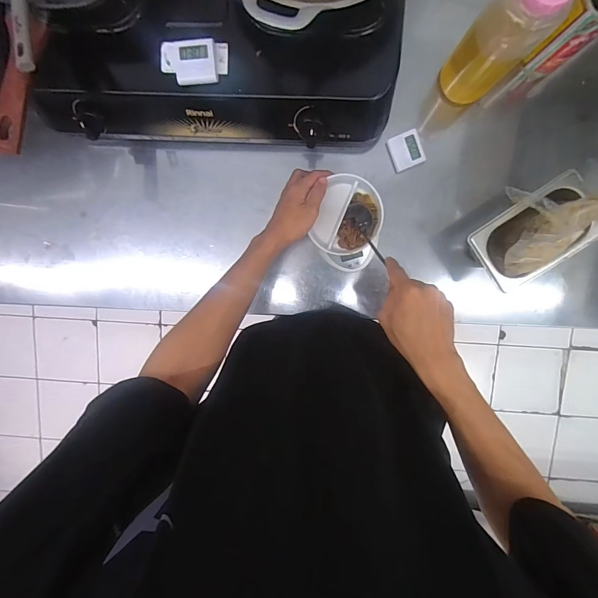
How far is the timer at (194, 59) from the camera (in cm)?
48.1
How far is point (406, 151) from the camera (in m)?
0.57
